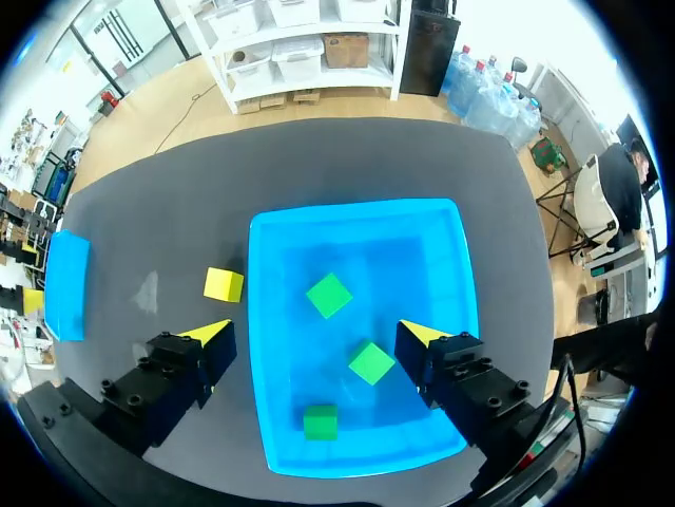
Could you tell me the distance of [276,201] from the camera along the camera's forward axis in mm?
254

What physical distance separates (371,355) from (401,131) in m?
0.278

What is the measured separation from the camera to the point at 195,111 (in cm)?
136.3

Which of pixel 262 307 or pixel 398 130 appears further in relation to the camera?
pixel 398 130

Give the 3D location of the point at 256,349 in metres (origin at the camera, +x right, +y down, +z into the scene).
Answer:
(-0.048, 0.073, 0.141)

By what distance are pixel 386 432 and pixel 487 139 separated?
430mm

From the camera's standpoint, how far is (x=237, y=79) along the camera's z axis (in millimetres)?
999

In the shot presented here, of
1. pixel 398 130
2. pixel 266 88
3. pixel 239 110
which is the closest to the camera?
pixel 398 130

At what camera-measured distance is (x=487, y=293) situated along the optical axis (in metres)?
0.202

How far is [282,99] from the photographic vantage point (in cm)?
121.2

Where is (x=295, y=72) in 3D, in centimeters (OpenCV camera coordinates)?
(-16.7, -102.2, 100.8)

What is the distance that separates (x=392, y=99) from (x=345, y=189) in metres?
1.368

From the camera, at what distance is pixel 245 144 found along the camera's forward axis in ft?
0.936

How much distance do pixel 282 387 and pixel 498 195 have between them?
0.345 metres

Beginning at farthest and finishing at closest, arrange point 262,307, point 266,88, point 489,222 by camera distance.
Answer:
1. point 266,88
2. point 489,222
3. point 262,307

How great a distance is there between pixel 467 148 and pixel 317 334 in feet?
1.046

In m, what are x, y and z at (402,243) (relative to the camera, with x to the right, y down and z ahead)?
(0.080, -0.003, 0.219)

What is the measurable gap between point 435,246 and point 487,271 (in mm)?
92

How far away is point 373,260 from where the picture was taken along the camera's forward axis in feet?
0.722

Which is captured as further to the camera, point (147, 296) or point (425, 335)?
point (147, 296)

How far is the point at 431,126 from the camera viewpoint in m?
0.267

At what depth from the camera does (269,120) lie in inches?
47.90

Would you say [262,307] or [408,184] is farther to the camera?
[408,184]
